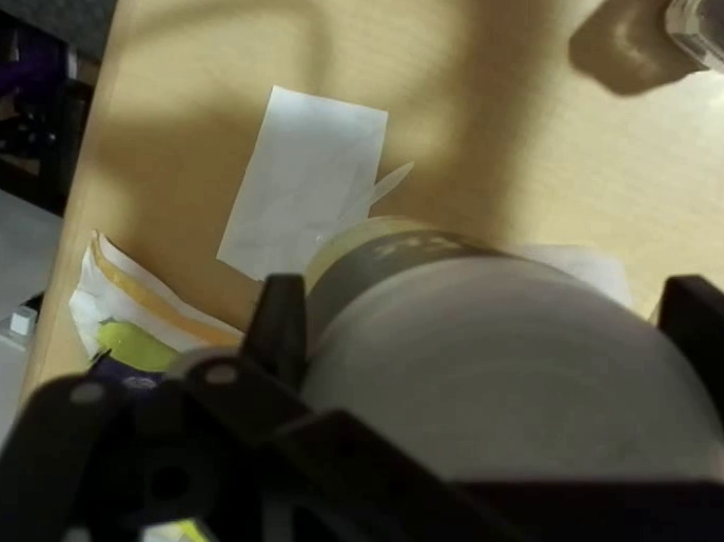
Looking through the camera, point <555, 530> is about 0.090 meters away.
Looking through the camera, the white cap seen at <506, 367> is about 0.139 meters away.
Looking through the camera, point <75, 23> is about 0.960 meters away.
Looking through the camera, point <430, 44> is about 0.579 meters away.
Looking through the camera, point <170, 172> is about 0.659 meters away.
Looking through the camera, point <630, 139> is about 0.568 meters away.
